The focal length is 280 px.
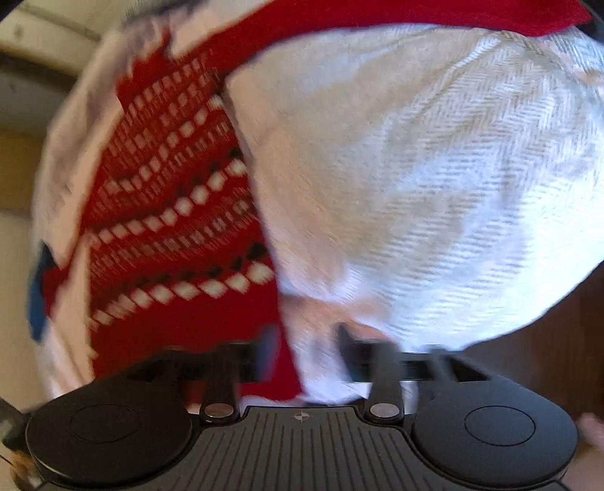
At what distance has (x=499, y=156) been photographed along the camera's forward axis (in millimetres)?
141

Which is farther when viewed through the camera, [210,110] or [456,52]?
[210,110]

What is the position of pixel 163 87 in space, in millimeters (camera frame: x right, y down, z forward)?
(-243, -299, 375)

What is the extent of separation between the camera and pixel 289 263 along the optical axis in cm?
21.6

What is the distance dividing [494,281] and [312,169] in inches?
6.16

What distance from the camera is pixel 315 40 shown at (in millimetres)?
227

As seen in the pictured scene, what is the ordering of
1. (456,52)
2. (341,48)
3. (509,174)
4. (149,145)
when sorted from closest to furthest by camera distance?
(509,174), (456,52), (341,48), (149,145)

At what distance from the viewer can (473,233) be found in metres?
0.148

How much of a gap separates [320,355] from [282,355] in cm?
3.1

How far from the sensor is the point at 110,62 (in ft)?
1.422

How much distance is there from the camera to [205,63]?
1.073ft

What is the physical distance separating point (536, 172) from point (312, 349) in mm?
202

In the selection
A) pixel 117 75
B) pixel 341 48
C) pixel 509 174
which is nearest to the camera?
pixel 509 174

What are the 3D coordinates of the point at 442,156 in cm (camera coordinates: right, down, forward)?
(9.1, -6.9, 16.1)

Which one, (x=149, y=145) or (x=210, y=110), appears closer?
(x=210, y=110)

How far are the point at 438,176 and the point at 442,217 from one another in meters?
0.028

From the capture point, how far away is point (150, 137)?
35.5cm

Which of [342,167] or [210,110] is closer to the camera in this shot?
[342,167]

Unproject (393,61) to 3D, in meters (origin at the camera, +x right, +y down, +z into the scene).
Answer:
(0.077, -0.173, 0.191)

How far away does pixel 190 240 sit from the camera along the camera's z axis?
27.6 cm

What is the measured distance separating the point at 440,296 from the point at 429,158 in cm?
9.0

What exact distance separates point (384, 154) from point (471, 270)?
9.9cm

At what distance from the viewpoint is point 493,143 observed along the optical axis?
14.4 centimetres
